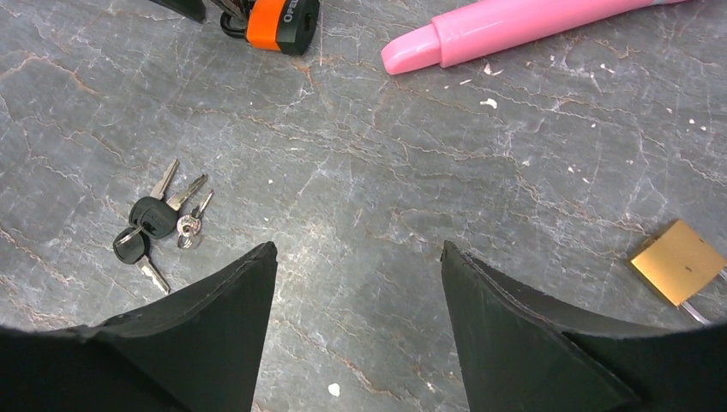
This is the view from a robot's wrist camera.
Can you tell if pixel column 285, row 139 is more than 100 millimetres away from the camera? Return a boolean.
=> True
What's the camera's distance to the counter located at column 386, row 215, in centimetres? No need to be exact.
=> Roughly 23 centimetres.
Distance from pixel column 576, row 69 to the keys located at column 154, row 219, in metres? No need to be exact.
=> That's roughly 0.30 metres.
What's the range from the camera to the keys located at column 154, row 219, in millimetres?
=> Maybe 246 millimetres.
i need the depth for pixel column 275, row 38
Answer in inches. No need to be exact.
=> I'd say 10 inches.
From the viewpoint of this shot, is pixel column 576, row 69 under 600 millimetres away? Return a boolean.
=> True
